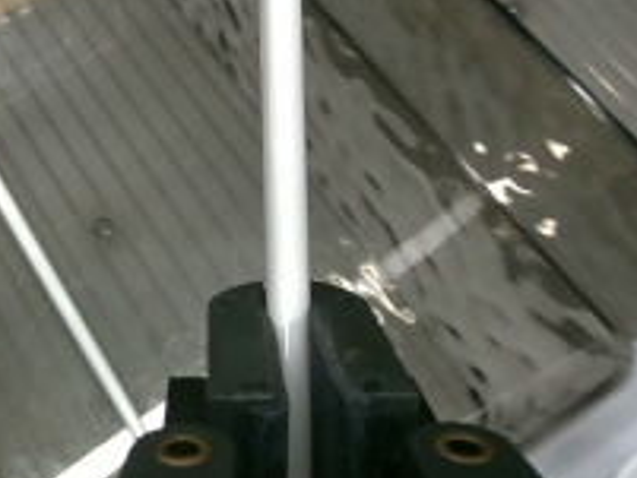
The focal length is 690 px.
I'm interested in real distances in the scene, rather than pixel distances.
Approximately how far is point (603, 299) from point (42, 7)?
0.235 metres

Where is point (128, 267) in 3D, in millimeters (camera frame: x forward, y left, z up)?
(231, 66, -10)

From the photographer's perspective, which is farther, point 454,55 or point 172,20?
point 172,20

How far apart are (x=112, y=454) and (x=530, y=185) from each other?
0.155 m

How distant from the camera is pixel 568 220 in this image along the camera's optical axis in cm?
21.8

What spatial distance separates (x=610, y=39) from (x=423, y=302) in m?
0.144

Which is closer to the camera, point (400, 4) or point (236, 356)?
point (236, 356)

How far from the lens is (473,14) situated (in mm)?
210

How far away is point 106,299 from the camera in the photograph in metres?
0.225

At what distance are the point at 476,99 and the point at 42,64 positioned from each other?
162 millimetres

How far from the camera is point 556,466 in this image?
225mm

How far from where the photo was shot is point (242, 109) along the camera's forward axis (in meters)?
0.265

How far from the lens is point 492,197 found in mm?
244

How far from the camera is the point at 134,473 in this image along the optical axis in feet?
0.211

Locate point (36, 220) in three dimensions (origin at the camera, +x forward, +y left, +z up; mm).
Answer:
(234, 100, 7)

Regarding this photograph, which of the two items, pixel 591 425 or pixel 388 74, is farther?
pixel 388 74

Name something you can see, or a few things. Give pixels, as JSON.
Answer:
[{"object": "white chopstick", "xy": [280, 115]}]

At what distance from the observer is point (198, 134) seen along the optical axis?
0.845 feet
